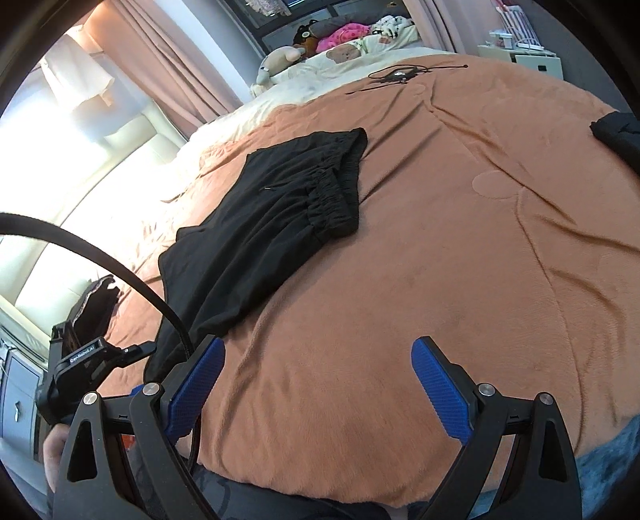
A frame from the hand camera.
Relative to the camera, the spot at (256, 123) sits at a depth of 96.2 cm.
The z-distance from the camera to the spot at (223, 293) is 29.9 cm.
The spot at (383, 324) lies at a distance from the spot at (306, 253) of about 12.5 cm.
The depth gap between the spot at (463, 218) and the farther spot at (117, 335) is 25.5 cm.
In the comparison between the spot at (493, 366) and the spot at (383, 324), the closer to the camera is the spot at (493, 366).
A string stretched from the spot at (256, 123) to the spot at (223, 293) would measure 95.5 cm.
